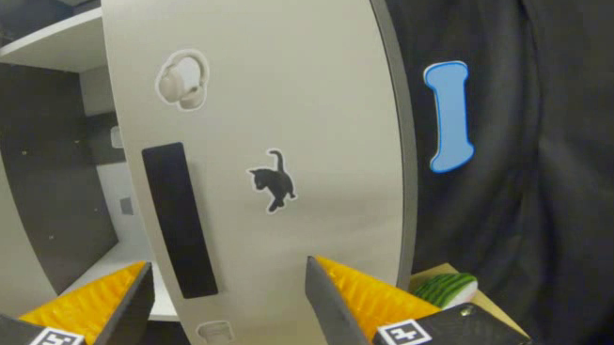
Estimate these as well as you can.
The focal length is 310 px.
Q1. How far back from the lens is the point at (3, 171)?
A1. 8.5 inches.

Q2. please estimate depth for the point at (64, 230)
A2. 13.2 inches.

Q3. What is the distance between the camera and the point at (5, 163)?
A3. 8.7 inches.

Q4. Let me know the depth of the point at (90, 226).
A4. 16.6 inches.

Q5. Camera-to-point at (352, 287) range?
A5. 5.0 inches.

